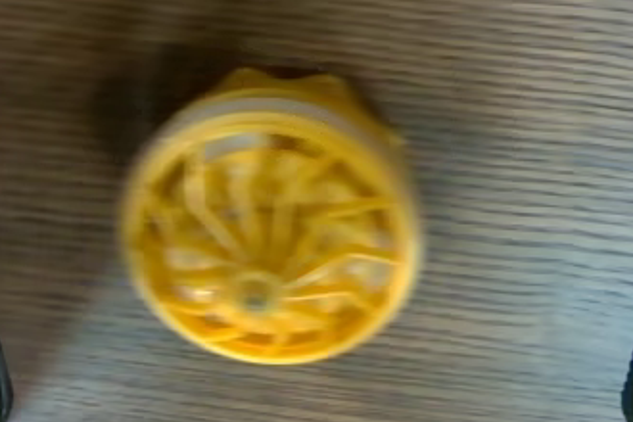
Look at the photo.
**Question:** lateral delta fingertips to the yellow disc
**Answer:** 0.8 centimetres to the left, more or less.

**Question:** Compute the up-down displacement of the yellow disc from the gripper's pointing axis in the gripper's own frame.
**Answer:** Just 1.5 centimetres up.

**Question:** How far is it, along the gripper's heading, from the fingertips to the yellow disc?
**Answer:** Approximately 1.6 centimetres.

